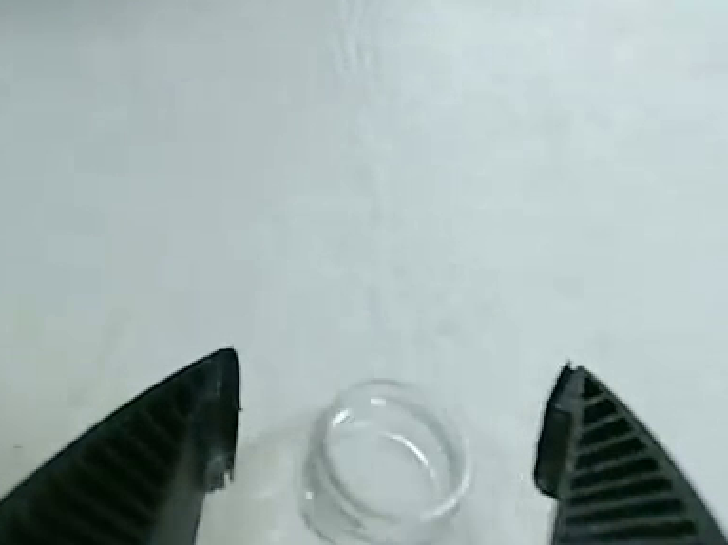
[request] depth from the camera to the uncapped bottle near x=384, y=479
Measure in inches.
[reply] 8.7
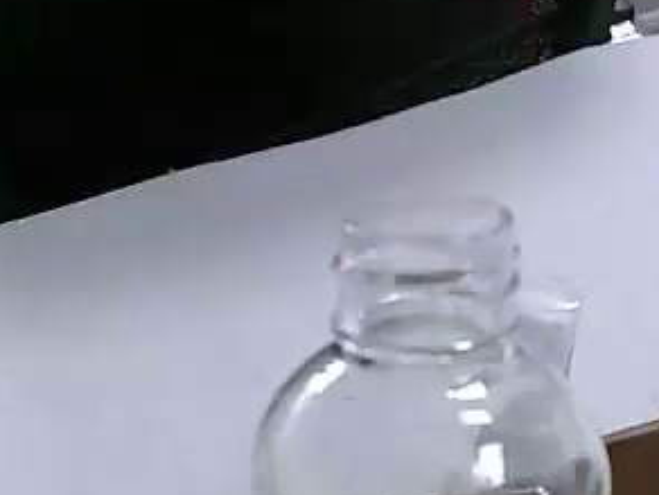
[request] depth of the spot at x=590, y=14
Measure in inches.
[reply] 27.7
